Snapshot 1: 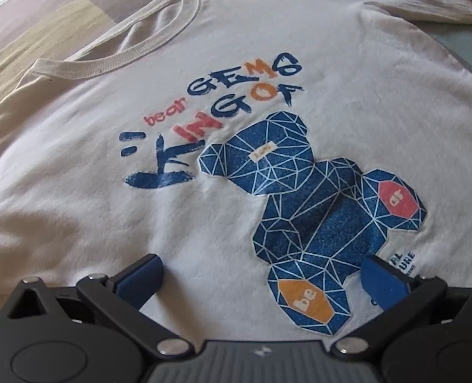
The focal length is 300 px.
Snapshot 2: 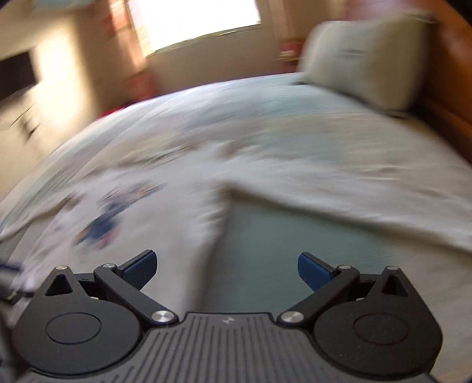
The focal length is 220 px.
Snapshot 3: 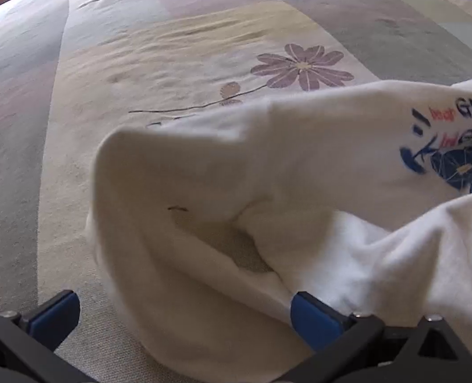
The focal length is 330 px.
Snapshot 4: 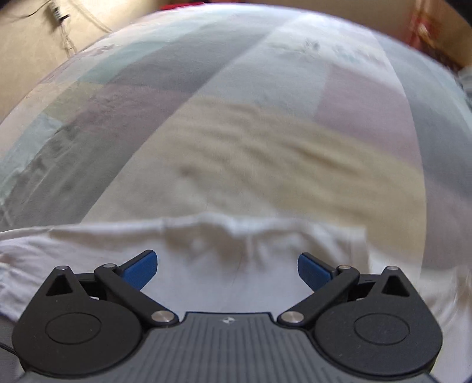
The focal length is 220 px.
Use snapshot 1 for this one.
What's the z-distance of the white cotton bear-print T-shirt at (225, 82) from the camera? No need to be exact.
I'd say 20 centimeters.
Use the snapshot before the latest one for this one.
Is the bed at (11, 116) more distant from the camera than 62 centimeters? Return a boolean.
false
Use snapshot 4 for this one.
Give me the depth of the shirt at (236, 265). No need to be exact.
About 16 centimeters.
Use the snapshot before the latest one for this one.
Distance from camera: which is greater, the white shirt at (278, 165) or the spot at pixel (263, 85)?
Farther: the spot at pixel (263, 85)
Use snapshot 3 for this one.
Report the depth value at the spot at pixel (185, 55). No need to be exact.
36 centimeters.
